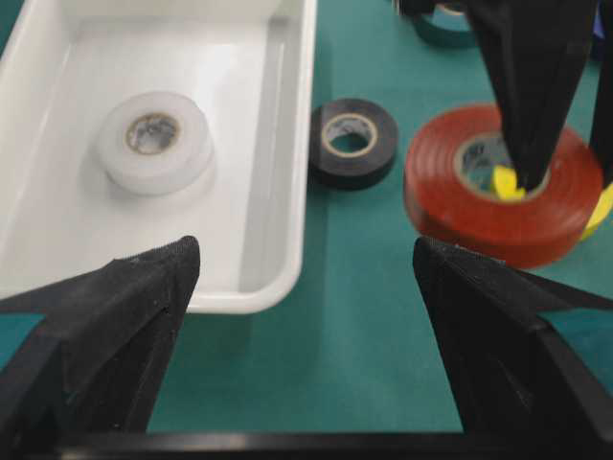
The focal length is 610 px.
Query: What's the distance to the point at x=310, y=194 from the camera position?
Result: The depth is 413 millimetres.
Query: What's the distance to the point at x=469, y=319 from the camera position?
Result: The depth is 126 millimetres.
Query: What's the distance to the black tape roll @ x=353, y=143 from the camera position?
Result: The depth is 428 millimetres.
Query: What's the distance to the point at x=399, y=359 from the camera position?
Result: The depth is 353 millimetres.
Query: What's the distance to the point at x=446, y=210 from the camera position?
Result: The depth is 216 millimetres.
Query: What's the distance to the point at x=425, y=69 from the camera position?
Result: The depth is 463 millimetres.
